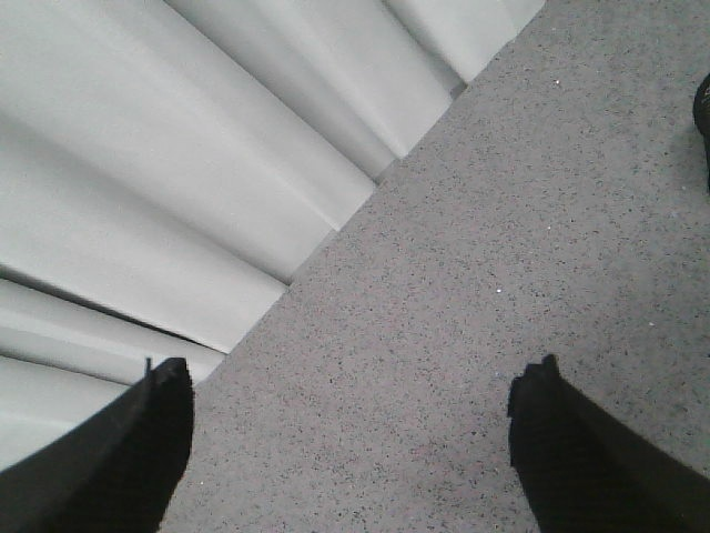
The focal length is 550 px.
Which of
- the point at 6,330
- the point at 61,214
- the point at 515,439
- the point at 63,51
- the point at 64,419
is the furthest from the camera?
the point at 64,419

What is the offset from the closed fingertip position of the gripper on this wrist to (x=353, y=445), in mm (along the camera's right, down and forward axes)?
(-2, 149, 381)

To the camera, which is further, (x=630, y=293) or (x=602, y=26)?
(x=602, y=26)

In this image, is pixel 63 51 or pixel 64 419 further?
pixel 64 419

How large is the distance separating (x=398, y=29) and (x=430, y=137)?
123mm

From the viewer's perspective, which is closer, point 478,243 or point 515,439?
point 515,439

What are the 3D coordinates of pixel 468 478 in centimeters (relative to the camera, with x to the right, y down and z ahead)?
(8.9, 18.3, 43.3)

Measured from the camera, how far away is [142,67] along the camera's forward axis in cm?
40.5

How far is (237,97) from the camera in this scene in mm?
464

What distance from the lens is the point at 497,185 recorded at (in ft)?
1.777

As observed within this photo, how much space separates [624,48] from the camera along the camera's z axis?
537 millimetres

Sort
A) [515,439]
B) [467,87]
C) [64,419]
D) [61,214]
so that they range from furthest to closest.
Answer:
[467,87]
[64,419]
[61,214]
[515,439]

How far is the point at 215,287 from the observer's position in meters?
0.568

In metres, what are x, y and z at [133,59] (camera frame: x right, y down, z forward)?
(-0.161, -0.134, 0.400)

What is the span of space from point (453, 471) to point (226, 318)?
0.287 metres

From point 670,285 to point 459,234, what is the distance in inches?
7.32

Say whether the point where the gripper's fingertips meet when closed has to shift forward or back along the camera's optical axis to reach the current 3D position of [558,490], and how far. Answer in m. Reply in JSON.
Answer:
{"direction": "back", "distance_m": 0.023}

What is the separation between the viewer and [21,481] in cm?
6.9

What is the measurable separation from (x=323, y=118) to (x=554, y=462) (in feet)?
1.637

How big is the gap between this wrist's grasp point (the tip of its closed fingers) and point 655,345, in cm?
36.7

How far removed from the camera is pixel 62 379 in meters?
0.532

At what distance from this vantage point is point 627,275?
1.440 feet

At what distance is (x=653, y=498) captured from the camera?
0.225ft

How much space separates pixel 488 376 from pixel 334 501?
0.572 feet

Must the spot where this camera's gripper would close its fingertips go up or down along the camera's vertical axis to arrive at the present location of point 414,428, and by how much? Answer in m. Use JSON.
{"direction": "down", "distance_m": 0.126}

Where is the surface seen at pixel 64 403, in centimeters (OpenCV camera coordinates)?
(-28.4, 15.5, 53.9)

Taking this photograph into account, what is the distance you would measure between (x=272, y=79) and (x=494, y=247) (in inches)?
10.20
